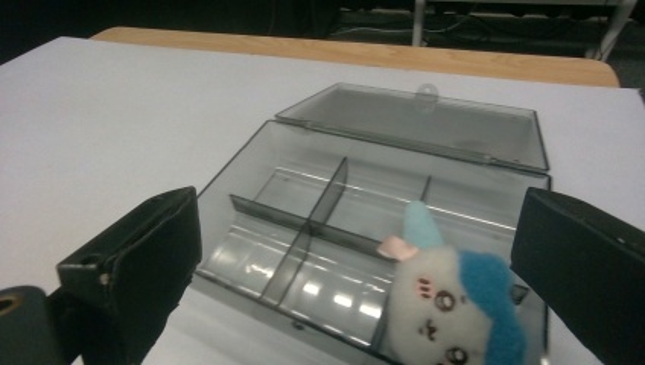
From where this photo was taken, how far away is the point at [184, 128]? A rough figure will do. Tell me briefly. The depth is 13in.
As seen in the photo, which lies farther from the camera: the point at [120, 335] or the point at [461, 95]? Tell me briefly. The point at [461, 95] is the more distant one.
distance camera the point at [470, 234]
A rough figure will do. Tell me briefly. 8in or so.
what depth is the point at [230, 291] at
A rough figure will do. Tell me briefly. About 6in.
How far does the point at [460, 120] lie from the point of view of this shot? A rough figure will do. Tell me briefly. Roughly 11in from the viewpoint.
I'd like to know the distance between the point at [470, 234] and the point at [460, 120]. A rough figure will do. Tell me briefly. Straight line: 5in.
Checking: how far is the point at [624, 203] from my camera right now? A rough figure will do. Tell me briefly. 8in.
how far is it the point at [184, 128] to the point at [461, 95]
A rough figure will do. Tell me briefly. My estimate is 11in.
